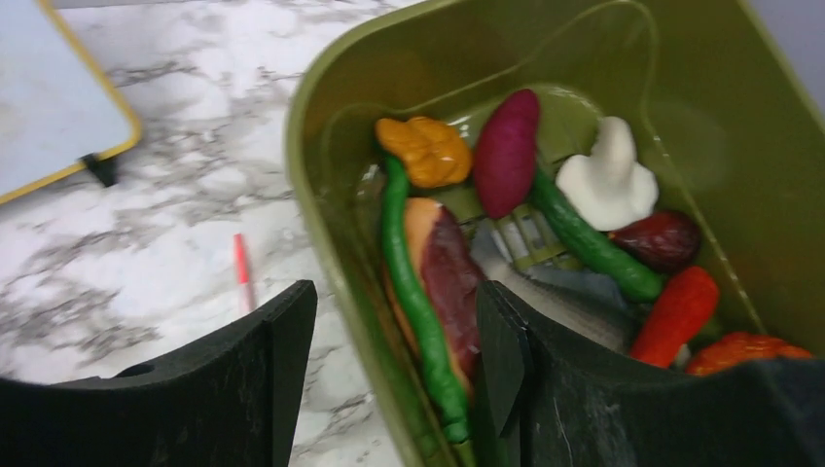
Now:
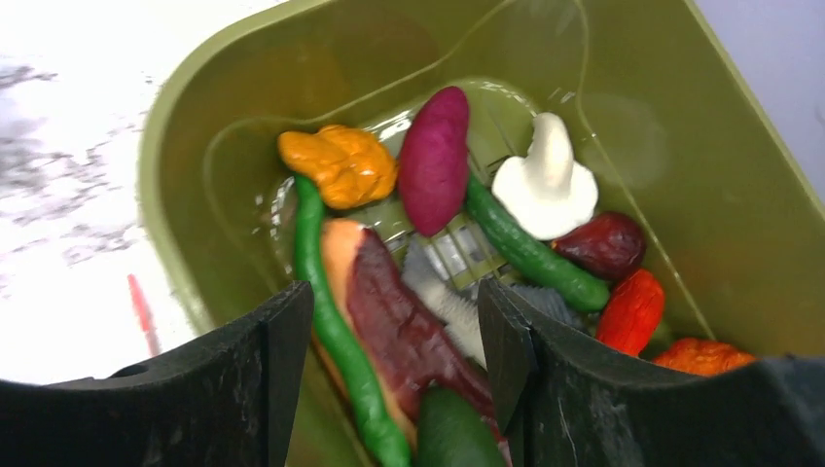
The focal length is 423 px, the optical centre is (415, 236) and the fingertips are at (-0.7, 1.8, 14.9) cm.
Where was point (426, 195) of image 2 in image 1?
[497, 181]
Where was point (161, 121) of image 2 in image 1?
[305, 96]
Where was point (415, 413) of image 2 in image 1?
[473, 372]
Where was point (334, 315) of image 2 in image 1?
[410, 278]
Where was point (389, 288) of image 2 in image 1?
[459, 261]
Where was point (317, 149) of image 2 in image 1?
[407, 134]
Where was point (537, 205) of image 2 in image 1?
[597, 199]
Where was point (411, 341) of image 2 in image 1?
[473, 310]
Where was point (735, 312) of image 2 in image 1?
[789, 307]
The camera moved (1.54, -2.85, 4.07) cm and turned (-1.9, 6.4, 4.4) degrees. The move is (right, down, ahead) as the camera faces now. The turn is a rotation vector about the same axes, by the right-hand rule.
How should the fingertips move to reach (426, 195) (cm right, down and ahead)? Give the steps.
In image 1: (497, 181)
Lens distortion: small
Without the rotation = (497, 181) rotated by (1.9, -6.4, -4.4) degrees = (444, 163)
Shift in y = 163 - 195 = -32 px
Pixels from centre = 163 - 236 = -73 px
Depth = (focal length * move down - pixels from centre * move ahead) / shift = (423 * (-2.85) - (-73) * 4.07) / (-32) = (-1205.55 - (-297.11)) / (-32) = -908.44 / (-32) = 28.4 cm
Right of the camera = (x - centre x) * depth / focal length = (426 - 415) * 28.4 / 423 = 0.7 cm
Down from the camera = (y - centre y) * depth / focal length = (195 - 236) * 28.4 / 423 = -2.8 cm
Offset = (right, down, depth) - fingertips = (0.7, -2.8, 28.4) - (-0.7, 1.8, 14.9) = (1.4, -4.6, 13.5) cm
Between the fingers? no
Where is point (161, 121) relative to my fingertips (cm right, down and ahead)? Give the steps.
In image 1: (305, 96)
Lens distortion: small
Without the rotation = (305, 96) rotated by (1.9, -6.4, -4.4) degrees = (240, 86)
Shift in x = 240 - 161 = 79 px
Pixels from centre = 240 - 415 = -175 px
Depth = (focal length * move right - pixels from centre * move ahead) / shift = (423 * 1.54 - (-175) * 4.07) / 79 = (651.42 - (-712.25)) / 79 = 1363.67 / 79 = 17.3 cm
Right of the camera ~ -10.6 cm
Down from the camera ~ -4.7 cm
Offset = (right, down, depth) - fingertips = (-10.6, -4.7, 17.3) - (-0.7, 1.8, 14.9) = (-9.9, -6.5, 2.4) cm
Between the fingers? no
